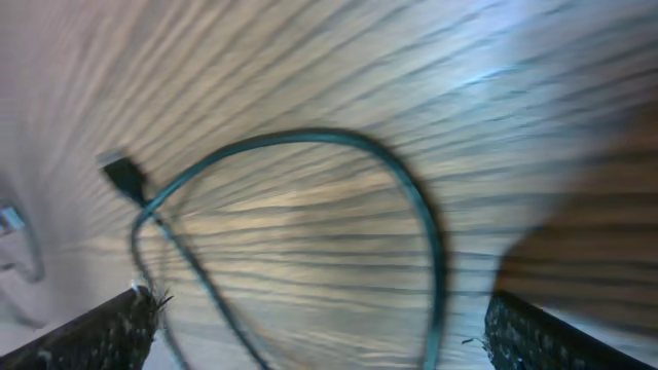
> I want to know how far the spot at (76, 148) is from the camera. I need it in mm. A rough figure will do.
256 mm
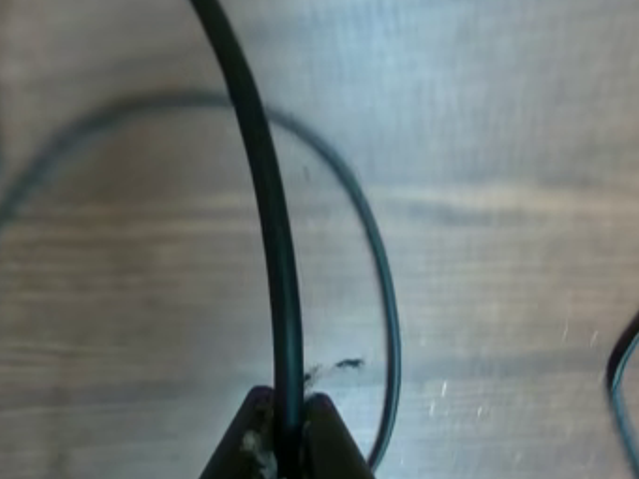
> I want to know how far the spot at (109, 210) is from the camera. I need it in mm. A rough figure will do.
224 mm
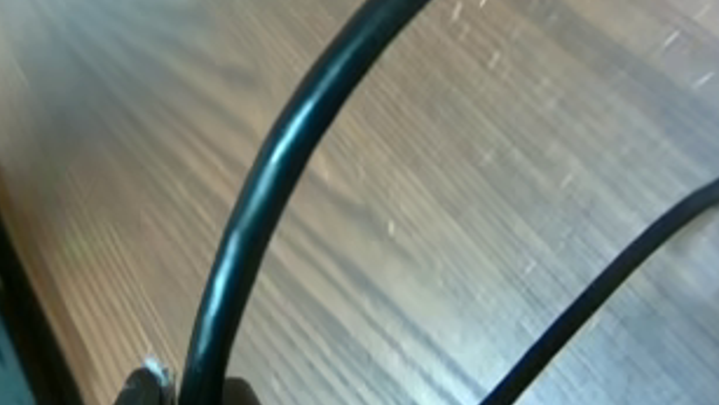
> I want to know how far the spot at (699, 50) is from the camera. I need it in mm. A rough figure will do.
205 mm
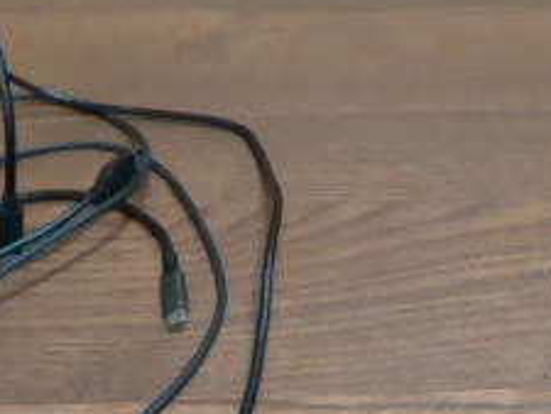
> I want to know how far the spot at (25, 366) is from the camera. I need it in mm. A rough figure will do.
327 mm
